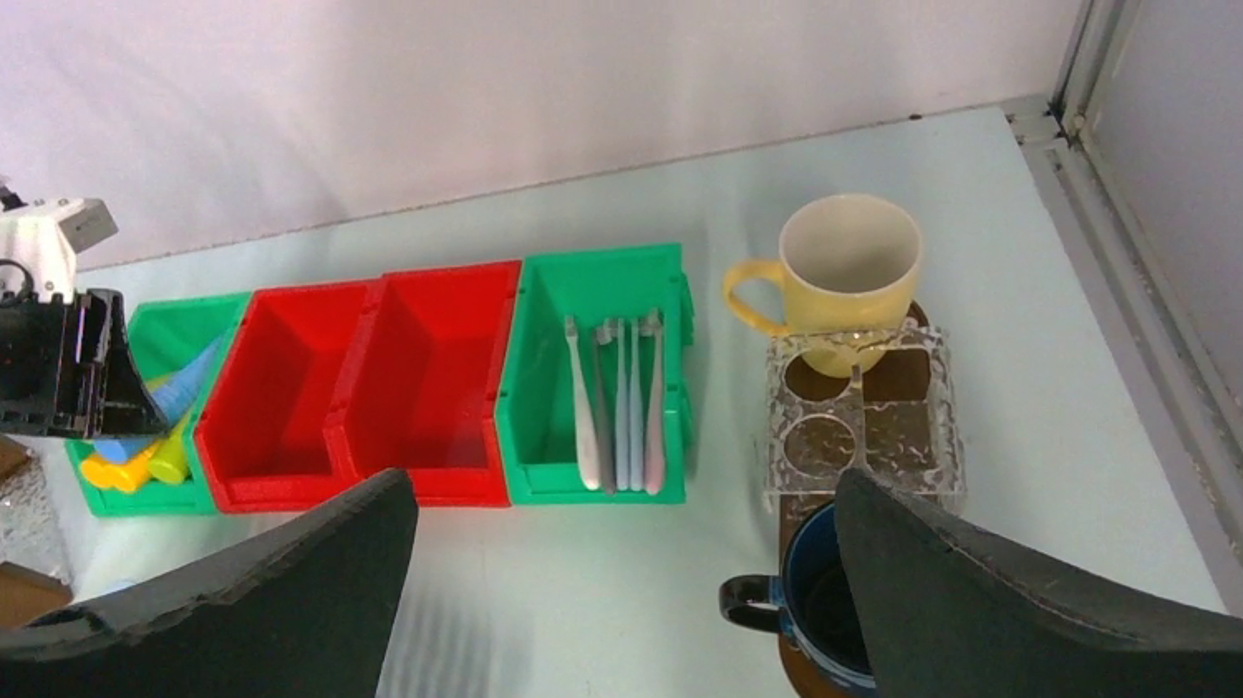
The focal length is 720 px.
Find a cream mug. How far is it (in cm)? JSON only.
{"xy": [844, 272], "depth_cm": 46.3}
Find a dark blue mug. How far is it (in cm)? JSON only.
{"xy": [796, 604], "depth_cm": 33.8}
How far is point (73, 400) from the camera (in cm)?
44.3
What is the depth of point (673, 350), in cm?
46.5
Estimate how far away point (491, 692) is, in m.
0.452
